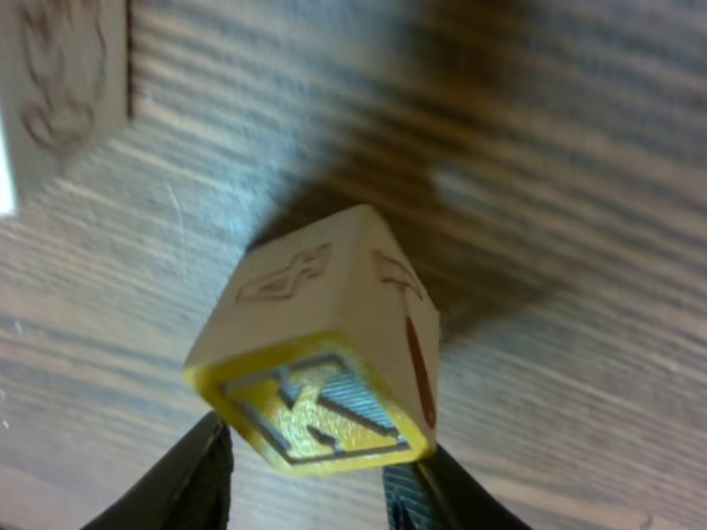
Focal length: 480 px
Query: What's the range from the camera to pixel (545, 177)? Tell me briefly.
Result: Close to 3.0 inches.
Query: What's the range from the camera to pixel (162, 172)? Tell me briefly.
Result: Close to 3.3 inches.
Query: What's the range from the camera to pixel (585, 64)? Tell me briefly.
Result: Close to 2.6 inches.
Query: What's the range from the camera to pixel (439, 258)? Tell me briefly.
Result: Close to 3.4 inches.
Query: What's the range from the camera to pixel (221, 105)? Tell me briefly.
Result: Close to 2.9 inches.
